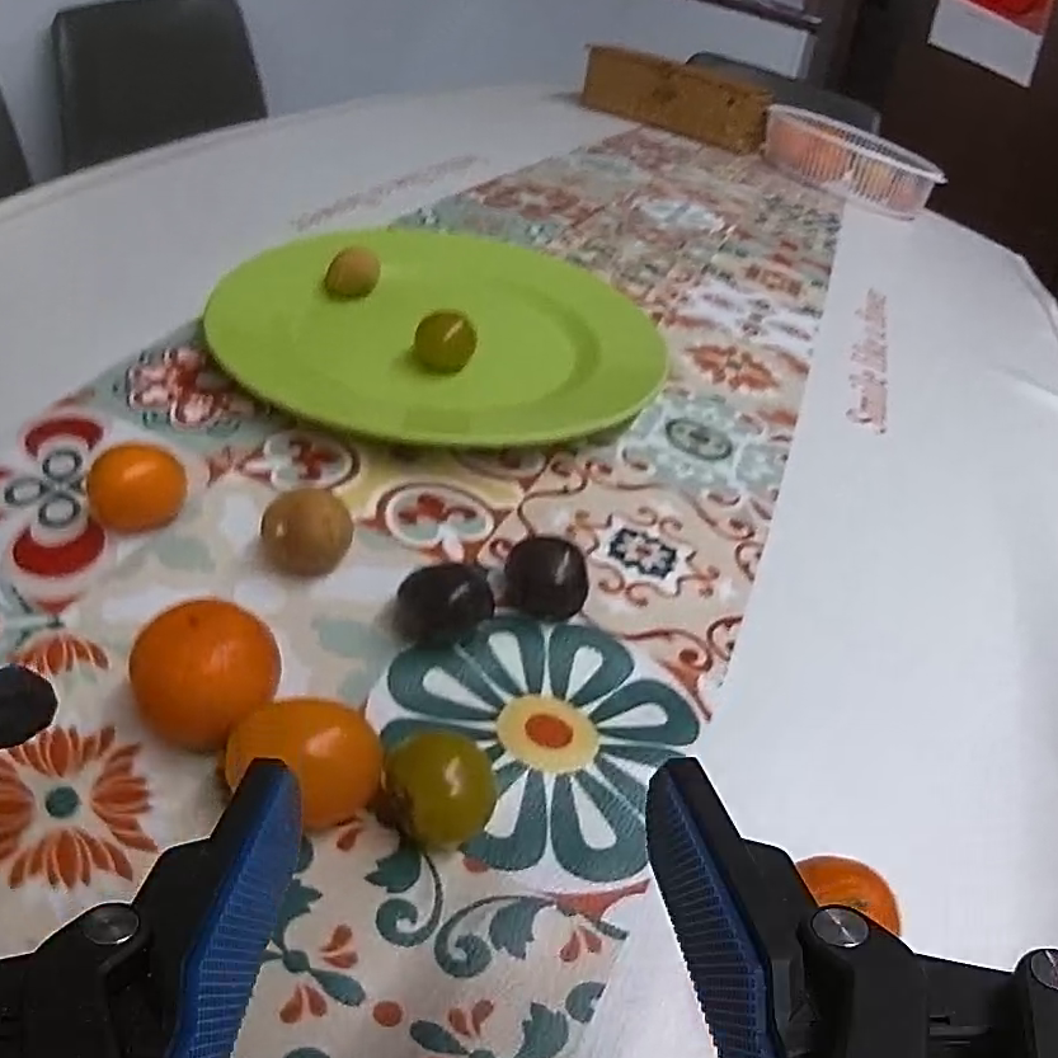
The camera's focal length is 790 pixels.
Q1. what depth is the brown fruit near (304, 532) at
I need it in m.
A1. It's 0.238 meters away.

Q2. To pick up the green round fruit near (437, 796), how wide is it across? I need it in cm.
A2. Looks like 2.7 centimeters.

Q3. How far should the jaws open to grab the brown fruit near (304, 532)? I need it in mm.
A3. About 29 millimeters, judging by the image.

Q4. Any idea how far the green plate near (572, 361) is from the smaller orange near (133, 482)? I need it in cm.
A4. The distance is about 21.5 centimeters.

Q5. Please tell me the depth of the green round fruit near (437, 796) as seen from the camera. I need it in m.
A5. The green round fruit near (437, 796) sits about 0.177 meters away.

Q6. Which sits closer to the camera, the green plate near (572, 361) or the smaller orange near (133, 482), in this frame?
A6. The nearer one is the smaller orange.

